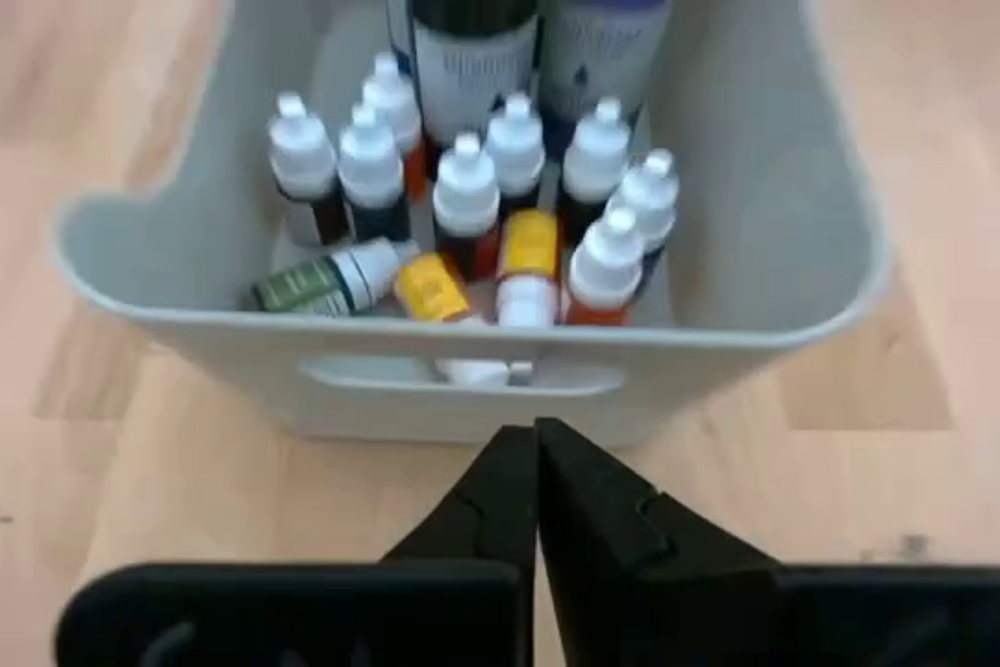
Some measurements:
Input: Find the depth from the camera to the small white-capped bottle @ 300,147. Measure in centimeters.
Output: 16.1
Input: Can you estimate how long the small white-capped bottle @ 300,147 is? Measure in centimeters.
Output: 4.6
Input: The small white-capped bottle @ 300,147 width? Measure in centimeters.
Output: 1.8
